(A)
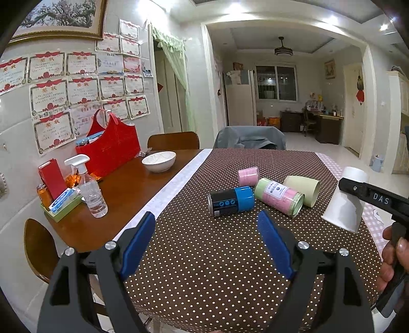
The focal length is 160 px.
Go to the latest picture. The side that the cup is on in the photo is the right.
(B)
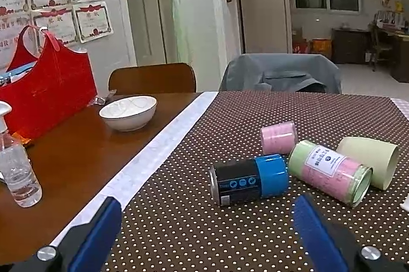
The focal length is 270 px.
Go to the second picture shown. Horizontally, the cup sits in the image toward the right.
